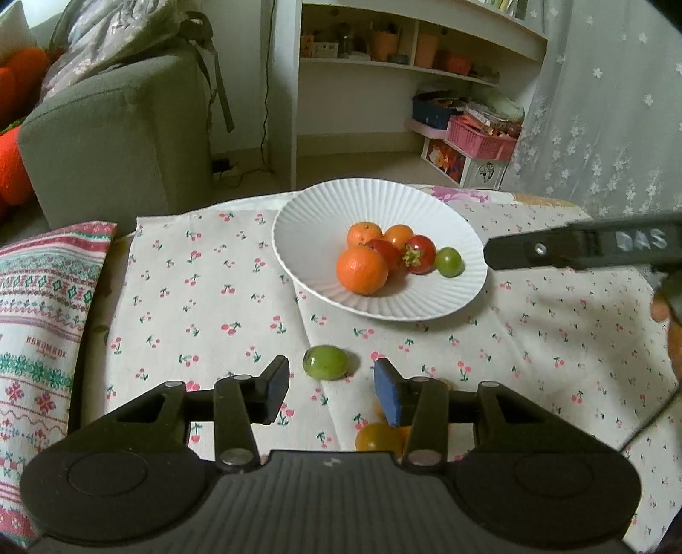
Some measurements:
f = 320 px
**Question:** Compute the depth of the spot at pixel [77, 420] in camera coordinates. Give it in millimetres. Leave out the unit.
**Answer:** 183

**Question:** Compare the depth of the spot at pixel [252, 371] and the spot at pixel [423, 47]. Which is farther?
**Answer:** spot at pixel [423, 47]

**Question:** Tell me how far into the scene the spot at pixel [449, 123] sits, measured from the camera. Give it in millimetres. Leave out the unit.
**Answer:** 1094

**Question:** If I'm looking through this camera, how far away is the spot at pixel [437, 320] in millimetres? Leave out the unit.
**Answer:** 288

**Question:** From this vantage point, how far off is the spot at pixel [266, 326] in millimetres? Leave out the unit.
**Answer:** 268

**Question:** How far is the spot at pixel [319, 256] from where the picture was taken in millimetres? Leave out the unit.
**Answer:** 303

